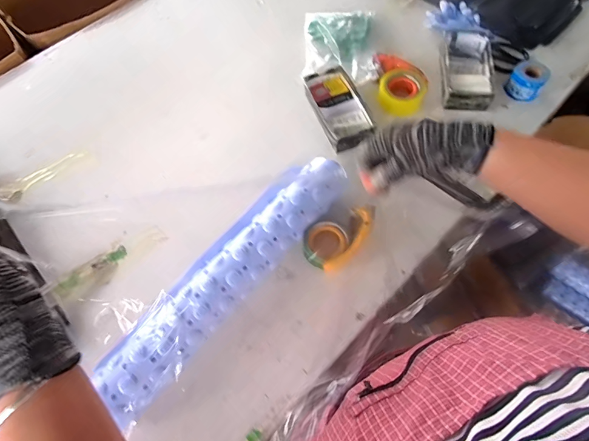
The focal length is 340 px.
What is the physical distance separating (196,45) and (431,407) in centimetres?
112.8

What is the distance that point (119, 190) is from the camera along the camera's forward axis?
2.621 feet

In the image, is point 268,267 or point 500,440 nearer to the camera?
point 500,440

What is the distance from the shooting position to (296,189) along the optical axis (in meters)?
0.685

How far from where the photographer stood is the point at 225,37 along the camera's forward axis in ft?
3.456

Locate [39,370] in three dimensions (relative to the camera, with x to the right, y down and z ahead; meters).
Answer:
(-0.186, 0.110, 0.251)

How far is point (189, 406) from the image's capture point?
23.87 inches

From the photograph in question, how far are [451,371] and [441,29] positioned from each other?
99.0cm

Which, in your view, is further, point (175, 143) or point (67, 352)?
point (175, 143)

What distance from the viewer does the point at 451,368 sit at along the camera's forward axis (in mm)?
314

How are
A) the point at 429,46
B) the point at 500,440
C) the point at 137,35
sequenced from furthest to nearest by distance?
the point at 137,35 > the point at 429,46 > the point at 500,440

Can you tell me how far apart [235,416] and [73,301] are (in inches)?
14.67

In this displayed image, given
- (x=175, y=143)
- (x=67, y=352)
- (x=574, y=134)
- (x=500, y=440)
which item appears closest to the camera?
(x=500, y=440)

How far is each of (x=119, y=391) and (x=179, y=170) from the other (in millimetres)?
492

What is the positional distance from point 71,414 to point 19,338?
0.068 m

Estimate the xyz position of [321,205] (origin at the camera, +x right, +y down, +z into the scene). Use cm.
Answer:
(5.3, -3.1, 68.8)

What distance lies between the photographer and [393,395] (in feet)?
1.076

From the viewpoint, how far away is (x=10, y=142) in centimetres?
92.0

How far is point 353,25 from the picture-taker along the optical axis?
96.9cm

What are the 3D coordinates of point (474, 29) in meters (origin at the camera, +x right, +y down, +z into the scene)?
(0.488, -0.518, 0.934)

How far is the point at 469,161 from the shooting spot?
1.259 feet

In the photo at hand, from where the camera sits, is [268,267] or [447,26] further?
[447,26]

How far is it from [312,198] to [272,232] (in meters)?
0.106
